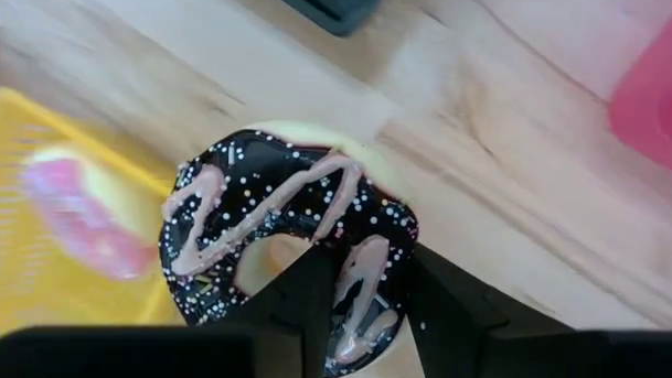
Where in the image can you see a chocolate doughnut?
(285, 252)

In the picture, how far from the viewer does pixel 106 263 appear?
166 millimetres

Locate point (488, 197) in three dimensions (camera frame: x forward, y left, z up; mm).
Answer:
(180, -77, -4)

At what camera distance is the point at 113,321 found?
0.23 meters

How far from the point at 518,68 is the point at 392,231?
5.07 inches

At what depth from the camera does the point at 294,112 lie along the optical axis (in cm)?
19.3

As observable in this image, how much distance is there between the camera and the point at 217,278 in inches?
3.97

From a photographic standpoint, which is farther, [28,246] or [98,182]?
[28,246]

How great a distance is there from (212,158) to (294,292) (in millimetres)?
44

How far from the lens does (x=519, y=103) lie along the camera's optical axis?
17.3cm

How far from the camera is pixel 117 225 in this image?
155 mm

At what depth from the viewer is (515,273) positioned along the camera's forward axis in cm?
18.2

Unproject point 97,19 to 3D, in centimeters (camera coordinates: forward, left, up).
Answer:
(20.6, 13.8, 9.8)

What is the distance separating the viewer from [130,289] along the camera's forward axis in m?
0.22

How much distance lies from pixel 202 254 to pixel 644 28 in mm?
206

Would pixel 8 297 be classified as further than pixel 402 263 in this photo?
Yes

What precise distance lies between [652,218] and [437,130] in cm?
10.9

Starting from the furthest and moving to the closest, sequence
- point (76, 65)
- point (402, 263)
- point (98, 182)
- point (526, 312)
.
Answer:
1. point (76, 65)
2. point (98, 182)
3. point (402, 263)
4. point (526, 312)
